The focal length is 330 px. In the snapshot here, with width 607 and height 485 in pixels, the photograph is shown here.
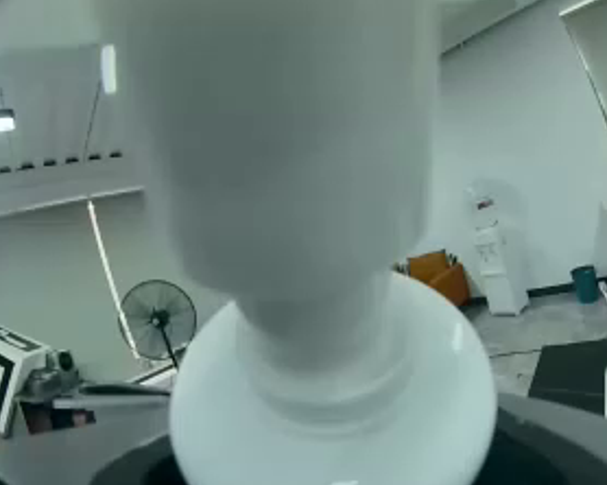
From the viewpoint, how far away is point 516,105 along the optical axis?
2.527 m

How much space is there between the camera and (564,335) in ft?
6.241

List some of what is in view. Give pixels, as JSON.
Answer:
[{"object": "bottle", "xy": [315, 398]}]

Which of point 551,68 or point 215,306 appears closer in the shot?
point 551,68

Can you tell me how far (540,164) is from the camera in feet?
8.151

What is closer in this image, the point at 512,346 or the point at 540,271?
the point at 512,346

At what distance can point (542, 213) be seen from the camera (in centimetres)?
255.8

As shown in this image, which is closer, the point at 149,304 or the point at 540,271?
the point at 540,271

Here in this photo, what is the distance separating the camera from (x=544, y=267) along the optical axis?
2633 millimetres

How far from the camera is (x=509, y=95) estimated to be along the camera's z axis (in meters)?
2.546

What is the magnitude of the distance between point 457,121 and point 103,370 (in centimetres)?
462.7

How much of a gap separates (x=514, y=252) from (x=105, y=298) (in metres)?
4.309

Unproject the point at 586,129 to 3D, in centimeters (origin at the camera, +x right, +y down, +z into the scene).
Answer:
(240.5, -97.6, 212.1)

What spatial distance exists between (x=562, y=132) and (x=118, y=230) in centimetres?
472.6

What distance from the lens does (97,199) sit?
3.610 meters

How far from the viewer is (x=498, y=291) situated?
271.5 centimetres

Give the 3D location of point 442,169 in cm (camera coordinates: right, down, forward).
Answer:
(145.8, -78.1, 323.4)

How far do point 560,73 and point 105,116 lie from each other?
405.3cm
